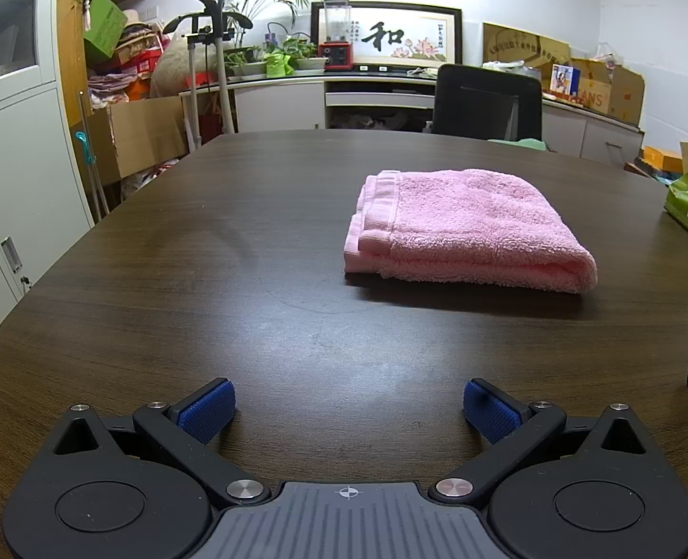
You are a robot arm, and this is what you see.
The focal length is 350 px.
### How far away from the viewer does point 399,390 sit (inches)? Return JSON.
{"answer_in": 6.2}

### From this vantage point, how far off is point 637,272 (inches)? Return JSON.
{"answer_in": 9.5}

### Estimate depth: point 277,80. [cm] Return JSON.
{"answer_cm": 139.8}

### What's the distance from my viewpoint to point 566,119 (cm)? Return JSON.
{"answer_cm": 135.7}

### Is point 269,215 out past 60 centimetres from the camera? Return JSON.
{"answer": false}

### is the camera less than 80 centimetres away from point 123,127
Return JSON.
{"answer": false}

